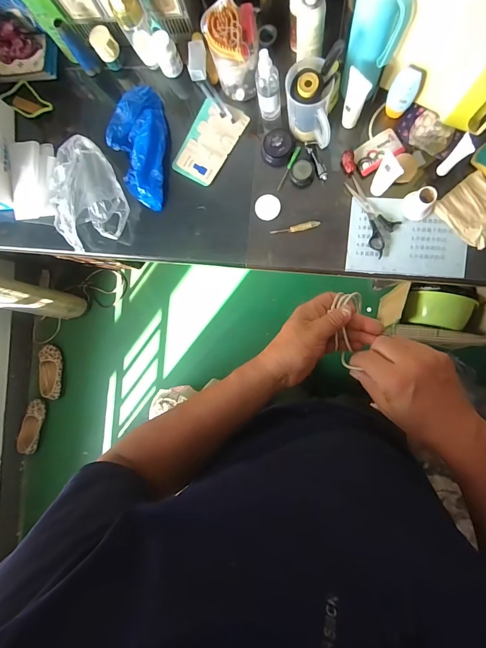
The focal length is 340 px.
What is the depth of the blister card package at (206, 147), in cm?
69.0
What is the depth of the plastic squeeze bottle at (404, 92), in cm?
58.5
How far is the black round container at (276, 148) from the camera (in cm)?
66.1
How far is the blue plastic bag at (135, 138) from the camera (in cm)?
69.1
